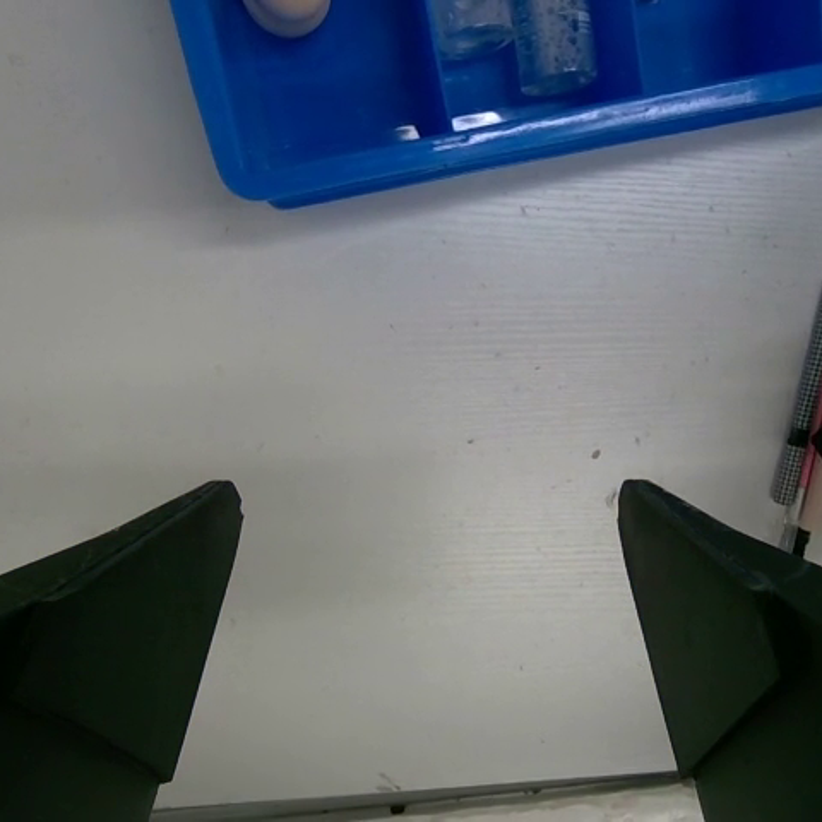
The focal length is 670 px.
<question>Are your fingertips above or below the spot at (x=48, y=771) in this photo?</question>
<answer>Above.</answer>
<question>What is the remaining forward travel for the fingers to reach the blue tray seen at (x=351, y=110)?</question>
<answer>0.24m.</answer>
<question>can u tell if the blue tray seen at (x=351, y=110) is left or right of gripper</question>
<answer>Left.</answer>
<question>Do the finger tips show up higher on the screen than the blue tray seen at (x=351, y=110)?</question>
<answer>No.</answer>
